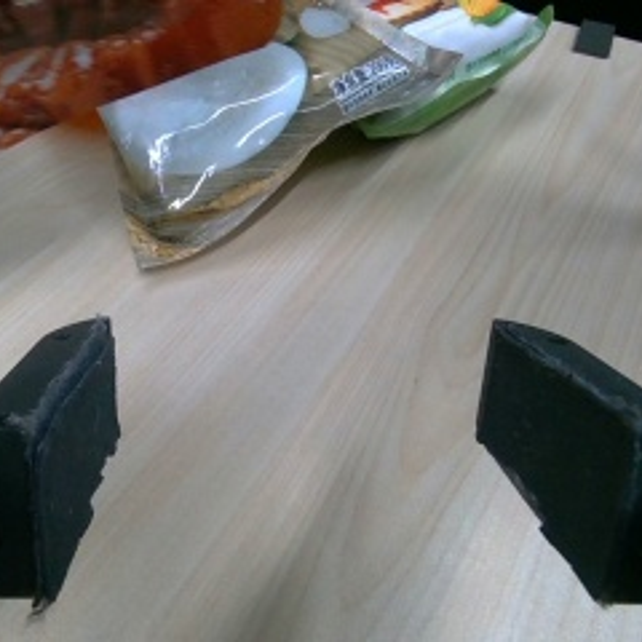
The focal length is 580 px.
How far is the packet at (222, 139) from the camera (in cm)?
24.6
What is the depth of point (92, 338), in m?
0.091
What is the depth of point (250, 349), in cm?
20.1
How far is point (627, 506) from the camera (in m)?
0.068
